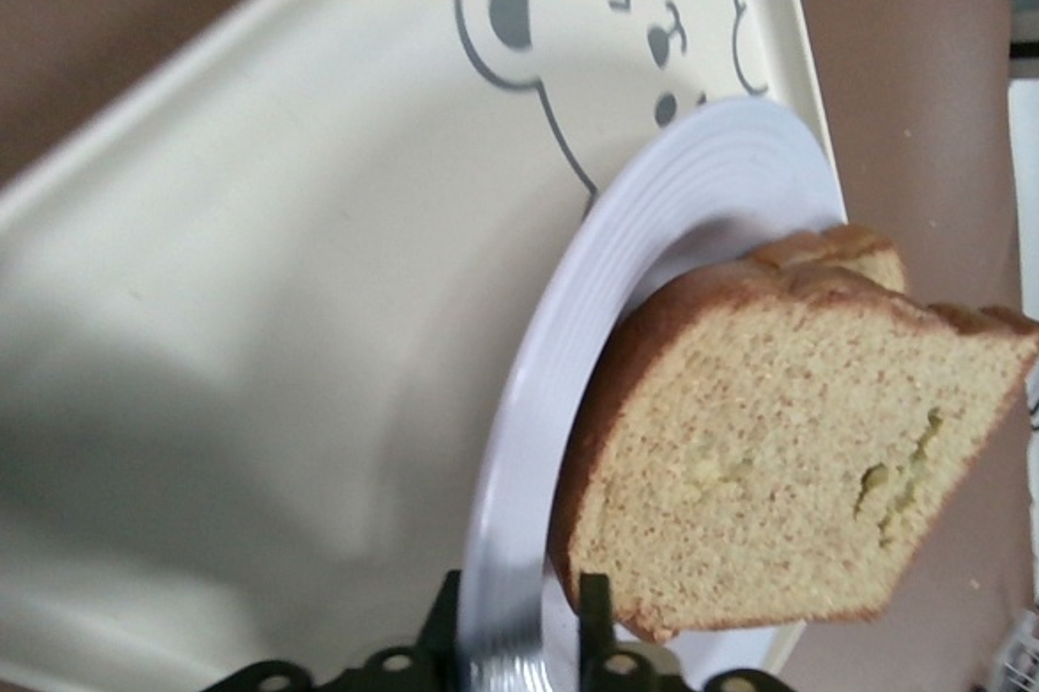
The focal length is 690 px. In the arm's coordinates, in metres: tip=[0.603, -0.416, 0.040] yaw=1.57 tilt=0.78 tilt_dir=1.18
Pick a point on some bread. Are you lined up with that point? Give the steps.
Bread: at (785, 420)
Going straight down, the gripper lands at: (528, 638)
Error right in the picture ~ 0.070 m
Error up in the picture ~ 0.042 m
Picture right, in the arm's axes = (cos(yaw), sin(yaw)) = (cos(1.57), sin(1.57)) = (0.001, 1.000)
Picture up, in the arm's axes = (-sin(yaw), cos(yaw)) = (-1.000, 0.001)
Move = error right * picture right + error up * picture up = 0.070 * (0.001, 1.000) + 0.042 * (-1.000, 0.001) = (-0.042, 0.070) m
Target = tip + move = (0.603, -0.416) + (-0.042, 0.070) = (0.561, -0.346) m
Distance to move = sqrt((-0.042)**2 + 0.070**2) = 0.082 m
Lined up (within 0.02 m)? 0.082 >= 0.02, so no
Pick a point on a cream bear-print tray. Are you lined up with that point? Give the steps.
Cream bear-print tray: at (277, 273)
Going straight down, the gripper lands at: (528, 638)
Error right in the picture ~ -0.028 m
Error up in the picture ~ 0.087 m
Picture right, in the arm's axes = (cos(yaw), sin(yaw)) = (cos(1.57), sin(1.57)) = (0.001, 1.000)
Picture up, in the arm's axes = (-sin(yaw), cos(yaw)) = (-1.000, 0.001)
Move = error right * picture right + error up * picture up = -0.028 * (0.001, 1.000) + 0.087 * (-1.000, 0.001) = (-0.087, -0.028) m
Target = tip + move = (0.603, -0.416) + (-0.087, -0.028) = (0.516, -0.444) m
Distance to move = sqrt((-0.087)**2 + (-0.028)**2) = 0.091 m
Lined up (within 0.02 m)? 0.091 >= 0.02, so no
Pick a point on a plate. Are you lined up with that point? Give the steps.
Plate: at (737, 177)
Going straight down, the gripper lands at: (528, 638)
Error right in the picture ~ 0.075 m
Error up in the picture ~ 0.101 m
Picture right, in the arm's axes = (cos(yaw), sin(yaw)) = (cos(1.57), sin(1.57)) = (0.001, 1.000)
Picture up, in the arm's axes = (-sin(yaw), cos(yaw)) = (-1.000, 0.001)
Move = error right * picture right + error up * picture up = 0.075 * (0.001, 1.000) + 0.101 * (-1.000, 0.001) = (-0.101, 0.075) m
Target = tip + move = (0.603, -0.416) + (-0.101, 0.075) = (0.502, -0.341) m
Distance to move = sqrt((-0.101)**2 + 0.075**2) = 0.126 m
Lined up (within 0.02 m)? 0.126 >= 0.02, so no
